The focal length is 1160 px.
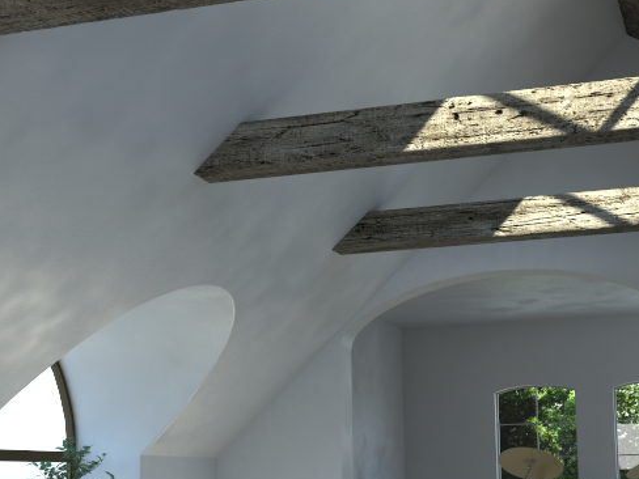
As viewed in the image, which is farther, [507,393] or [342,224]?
[507,393]

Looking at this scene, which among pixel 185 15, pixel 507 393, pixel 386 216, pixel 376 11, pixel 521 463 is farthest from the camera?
pixel 507 393

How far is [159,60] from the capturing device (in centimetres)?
496

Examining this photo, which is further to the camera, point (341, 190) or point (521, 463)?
point (521, 463)

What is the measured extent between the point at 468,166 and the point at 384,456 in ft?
18.4

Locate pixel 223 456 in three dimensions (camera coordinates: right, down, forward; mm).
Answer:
(-741, 1670, 8932)

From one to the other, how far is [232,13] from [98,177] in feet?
3.05

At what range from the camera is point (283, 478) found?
8725mm

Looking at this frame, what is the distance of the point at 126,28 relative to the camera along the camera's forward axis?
468 centimetres

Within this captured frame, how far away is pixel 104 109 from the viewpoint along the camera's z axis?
494 cm

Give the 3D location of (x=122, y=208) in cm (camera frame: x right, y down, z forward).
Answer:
(-92, -14, 556)

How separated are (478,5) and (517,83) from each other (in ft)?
4.17

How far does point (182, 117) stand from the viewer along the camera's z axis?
537cm

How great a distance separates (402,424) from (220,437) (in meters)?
5.38

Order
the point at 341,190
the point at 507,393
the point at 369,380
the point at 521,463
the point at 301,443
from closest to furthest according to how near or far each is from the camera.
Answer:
the point at 341,190, the point at 301,443, the point at 521,463, the point at 369,380, the point at 507,393

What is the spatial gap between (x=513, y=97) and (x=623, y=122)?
51cm

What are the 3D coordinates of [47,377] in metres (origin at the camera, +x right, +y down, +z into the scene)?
(-1.81, 0.93, 7.88)

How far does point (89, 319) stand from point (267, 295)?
1.56 m

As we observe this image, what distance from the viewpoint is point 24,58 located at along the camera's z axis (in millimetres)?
4416

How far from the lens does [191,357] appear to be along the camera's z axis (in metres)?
7.64

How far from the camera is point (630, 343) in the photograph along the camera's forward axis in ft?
42.7

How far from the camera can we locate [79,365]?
7.93m

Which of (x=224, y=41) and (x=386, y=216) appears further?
(x=386, y=216)
